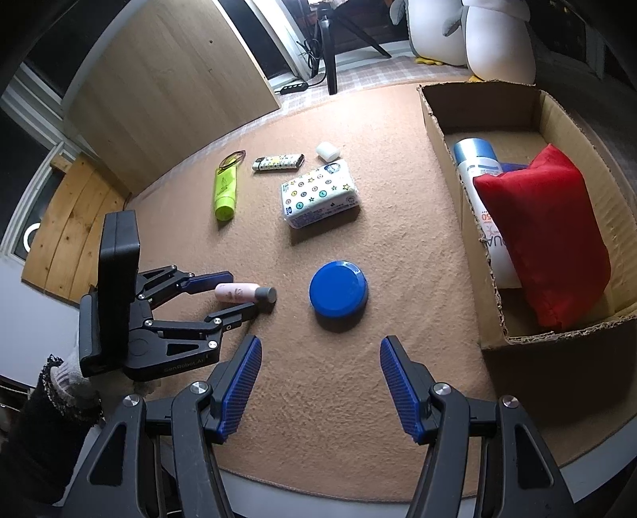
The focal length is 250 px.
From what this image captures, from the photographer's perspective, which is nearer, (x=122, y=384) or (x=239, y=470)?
(x=122, y=384)

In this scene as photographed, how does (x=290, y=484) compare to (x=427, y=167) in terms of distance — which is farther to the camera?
(x=427, y=167)

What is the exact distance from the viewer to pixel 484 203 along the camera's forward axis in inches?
4.93

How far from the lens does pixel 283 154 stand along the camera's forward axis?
12.74 inches

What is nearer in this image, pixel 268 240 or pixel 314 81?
pixel 268 240

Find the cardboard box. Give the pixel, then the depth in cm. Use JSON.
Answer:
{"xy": [493, 334], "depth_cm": 11.6}

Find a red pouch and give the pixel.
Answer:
(545, 243)

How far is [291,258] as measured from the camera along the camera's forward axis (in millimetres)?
248

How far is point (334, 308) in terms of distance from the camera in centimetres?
19.7

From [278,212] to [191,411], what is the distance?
248 mm

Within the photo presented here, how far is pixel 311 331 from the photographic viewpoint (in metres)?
0.21

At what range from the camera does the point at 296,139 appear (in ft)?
1.07

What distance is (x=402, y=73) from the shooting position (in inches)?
12.34

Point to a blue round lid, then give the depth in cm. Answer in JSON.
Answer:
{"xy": [338, 289], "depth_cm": 20.1}

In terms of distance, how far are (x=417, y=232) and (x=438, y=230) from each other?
0.77 inches

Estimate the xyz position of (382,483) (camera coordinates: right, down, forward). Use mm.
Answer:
(49, 162, 139)

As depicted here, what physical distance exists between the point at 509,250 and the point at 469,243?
35 millimetres

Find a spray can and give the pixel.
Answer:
(477, 171)

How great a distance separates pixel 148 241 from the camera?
1.365 ft

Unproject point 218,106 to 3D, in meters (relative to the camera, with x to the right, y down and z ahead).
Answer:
(-0.209, -0.351, 0.388)

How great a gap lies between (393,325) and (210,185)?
1.216 ft
